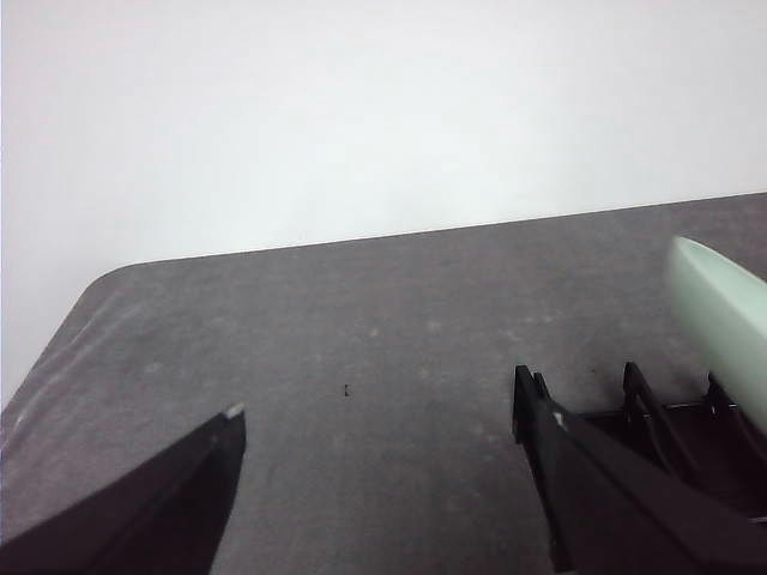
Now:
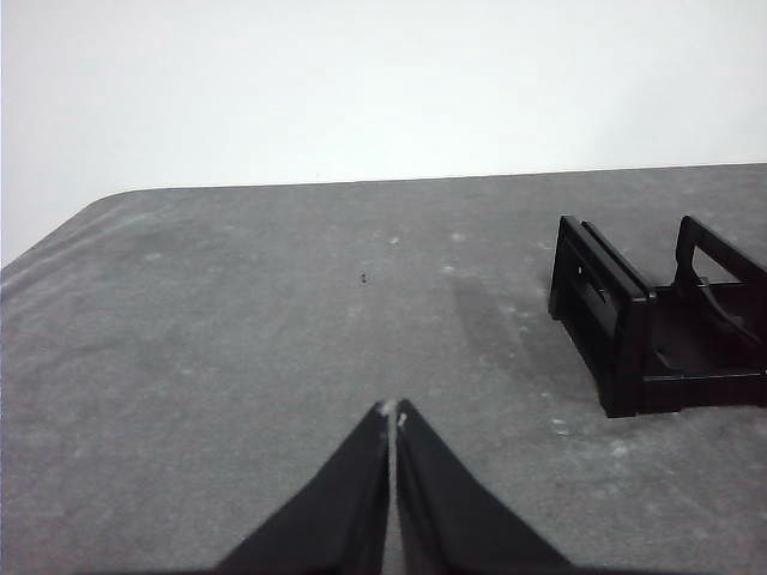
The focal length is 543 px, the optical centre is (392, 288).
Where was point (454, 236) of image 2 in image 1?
[430, 324]
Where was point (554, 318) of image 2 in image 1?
[516, 441]
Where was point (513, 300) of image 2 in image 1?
[482, 416]
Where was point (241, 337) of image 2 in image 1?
hidden
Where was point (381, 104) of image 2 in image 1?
[355, 171]
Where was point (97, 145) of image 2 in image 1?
[85, 228]
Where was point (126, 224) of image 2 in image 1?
[123, 320]
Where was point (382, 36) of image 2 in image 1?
[350, 110]
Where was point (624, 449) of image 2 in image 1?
out of view
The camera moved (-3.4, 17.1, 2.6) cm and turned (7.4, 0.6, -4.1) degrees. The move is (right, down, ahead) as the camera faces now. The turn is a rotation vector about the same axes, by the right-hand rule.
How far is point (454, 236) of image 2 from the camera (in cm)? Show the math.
In image 1: (430, 324)
Lens distortion: small
Corrected for the turn = (430, 324) rotated by (-7.4, -0.6, 4.1) degrees = (420, 398)
Disparity in y = 398 - 236 = 162 px
Pixels from centre = 398 - 288 = 110 px
Depth = (focal length × move down - pixels from centre × move ahead) / disparity = (543 × 17.1 - 110 × 2.6) / 162 = (9285.3 - 286) / 162 = 8999.3 / 162 = 55.6 cm
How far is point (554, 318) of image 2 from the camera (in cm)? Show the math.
In image 1: (516, 441)
Lens distortion: small
Corrected for the turn = (516, 441) rotated by (-7.4, -0.6, 4.1) degrees = (501, 528)
Disparity in y = 528 - 318 = 210 px
Pixels from centre = 528 - 288 = 240 px
Depth = (focal length × move down - pixels from centre × move ahead) / disparity = (543 × 17.1 - 240 × 2.6) / 210 = (9285.3 - 624) / 210 = 8661.3 / 210 = 41.2 cm
